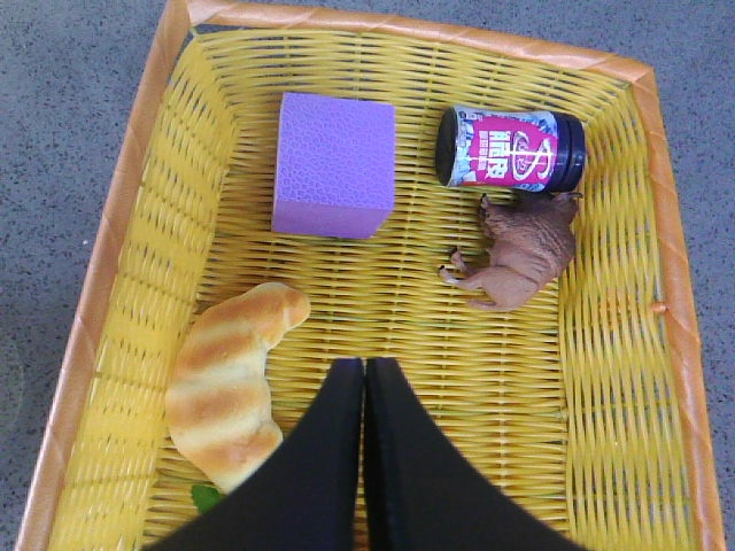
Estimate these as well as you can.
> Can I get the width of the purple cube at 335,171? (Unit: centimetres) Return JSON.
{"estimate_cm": 6.1}
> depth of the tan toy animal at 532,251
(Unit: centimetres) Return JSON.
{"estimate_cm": 32.2}
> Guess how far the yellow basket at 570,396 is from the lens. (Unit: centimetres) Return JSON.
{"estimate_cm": 32.3}
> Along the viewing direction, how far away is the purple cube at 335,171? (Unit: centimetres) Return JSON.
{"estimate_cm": 28.8}
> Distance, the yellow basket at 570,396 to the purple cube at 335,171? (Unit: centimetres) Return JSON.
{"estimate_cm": 18.3}
